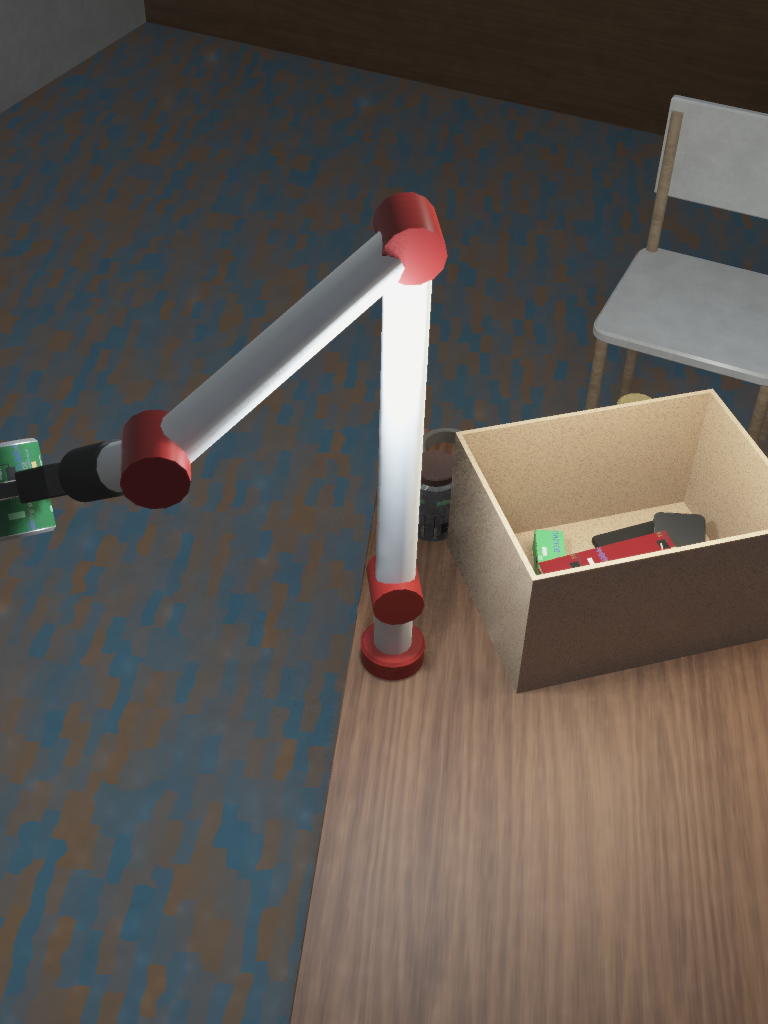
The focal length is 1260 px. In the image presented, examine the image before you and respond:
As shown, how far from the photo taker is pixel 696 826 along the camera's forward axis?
1.565 m

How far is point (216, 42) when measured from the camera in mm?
5122

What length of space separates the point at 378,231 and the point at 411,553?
451mm

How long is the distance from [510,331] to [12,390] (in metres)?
1.404

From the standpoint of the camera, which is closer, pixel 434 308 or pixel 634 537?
pixel 634 537

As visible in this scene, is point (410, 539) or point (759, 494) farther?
point (759, 494)

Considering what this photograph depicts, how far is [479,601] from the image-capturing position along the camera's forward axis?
71.17 inches

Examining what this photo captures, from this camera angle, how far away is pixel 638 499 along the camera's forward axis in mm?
1969

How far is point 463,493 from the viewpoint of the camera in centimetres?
179.0

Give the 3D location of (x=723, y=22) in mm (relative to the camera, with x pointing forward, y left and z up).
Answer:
(4260, -1144, 1650)

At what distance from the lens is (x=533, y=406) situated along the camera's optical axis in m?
3.403

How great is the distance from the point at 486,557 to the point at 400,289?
1.719ft

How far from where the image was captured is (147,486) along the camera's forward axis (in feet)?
4.019

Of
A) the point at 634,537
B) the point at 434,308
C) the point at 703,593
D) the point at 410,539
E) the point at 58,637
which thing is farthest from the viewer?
the point at 434,308

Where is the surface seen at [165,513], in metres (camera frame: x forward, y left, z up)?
(3.062, 0.529, -0.004)

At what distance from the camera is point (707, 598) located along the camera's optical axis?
1.692 meters

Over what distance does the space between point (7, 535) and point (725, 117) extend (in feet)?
6.761

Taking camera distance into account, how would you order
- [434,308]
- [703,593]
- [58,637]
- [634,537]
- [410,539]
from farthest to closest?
[434,308] > [58,637] > [634,537] > [703,593] > [410,539]

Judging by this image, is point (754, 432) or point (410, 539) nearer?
point (410, 539)

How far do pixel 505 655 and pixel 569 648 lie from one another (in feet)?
0.317

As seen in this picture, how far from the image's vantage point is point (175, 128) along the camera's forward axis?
4556mm

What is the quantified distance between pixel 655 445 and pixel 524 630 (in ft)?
1.416

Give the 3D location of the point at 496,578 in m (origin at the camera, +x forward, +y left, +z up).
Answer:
(1.709, -0.152, -0.090)
